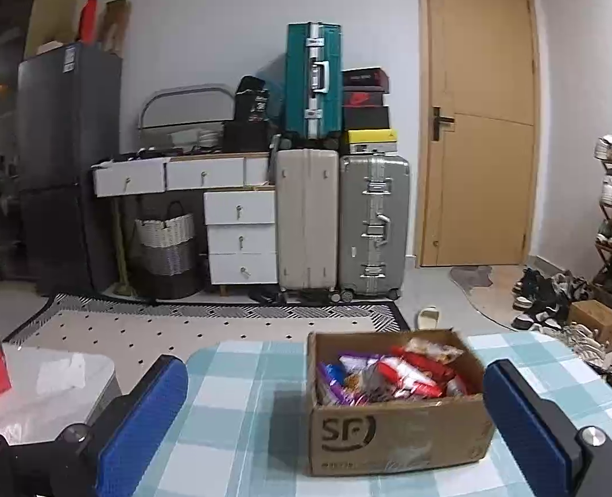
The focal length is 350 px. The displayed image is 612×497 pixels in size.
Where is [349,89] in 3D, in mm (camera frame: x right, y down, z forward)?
(226, -865, 1785)

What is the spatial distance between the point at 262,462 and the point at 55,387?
1.705 ft

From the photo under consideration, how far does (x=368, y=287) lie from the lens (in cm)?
182.9

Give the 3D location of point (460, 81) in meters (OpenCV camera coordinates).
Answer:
(1.062, -1.187, 2.125)

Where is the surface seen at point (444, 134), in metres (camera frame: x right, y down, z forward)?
(0.935, -0.793, 2.220)

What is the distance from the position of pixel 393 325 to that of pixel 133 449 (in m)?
1.61

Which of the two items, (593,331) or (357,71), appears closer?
(593,331)

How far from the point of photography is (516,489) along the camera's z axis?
275 mm

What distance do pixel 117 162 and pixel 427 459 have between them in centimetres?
188.1

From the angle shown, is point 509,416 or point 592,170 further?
point 592,170

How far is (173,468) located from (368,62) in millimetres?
2328

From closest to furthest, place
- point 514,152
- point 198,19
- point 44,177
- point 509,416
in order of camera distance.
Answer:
1. point 509,416
2. point 44,177
3. point 198,19
4. point 514,152

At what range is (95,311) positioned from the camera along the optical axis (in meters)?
1.69

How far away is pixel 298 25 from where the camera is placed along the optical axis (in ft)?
5.12

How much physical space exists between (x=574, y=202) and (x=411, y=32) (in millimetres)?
1657

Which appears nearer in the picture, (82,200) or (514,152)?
(82,200)

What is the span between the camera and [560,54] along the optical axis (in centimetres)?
192.5

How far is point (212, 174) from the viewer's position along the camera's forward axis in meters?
1.68

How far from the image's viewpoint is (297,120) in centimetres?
168.4

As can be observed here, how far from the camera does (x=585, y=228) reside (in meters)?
1.84

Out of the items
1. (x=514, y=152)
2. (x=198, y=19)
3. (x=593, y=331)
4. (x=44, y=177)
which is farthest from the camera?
(x=514, y=152)

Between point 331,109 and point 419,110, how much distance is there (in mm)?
824

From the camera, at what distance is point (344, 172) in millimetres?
1699
